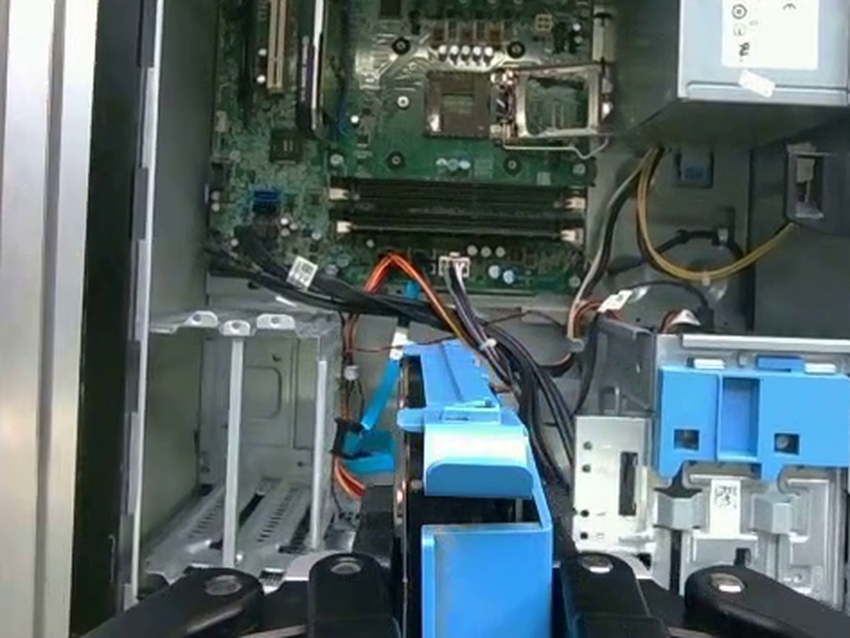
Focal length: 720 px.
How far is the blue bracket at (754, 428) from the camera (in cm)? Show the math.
Physical span ≈ 4.5 cm
Endpoints: (754, 468), (756, 362)
Span in pixels = √((756 − 754)² + (468 − 362)²) = 106 px
Depth = focal length × physical span ÷ span in pixels = 720 × 4.5 ÷ 106 = 30.6 cm
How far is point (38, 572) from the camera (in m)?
0.483
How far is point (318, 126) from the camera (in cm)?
40.8
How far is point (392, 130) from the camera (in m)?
0.462
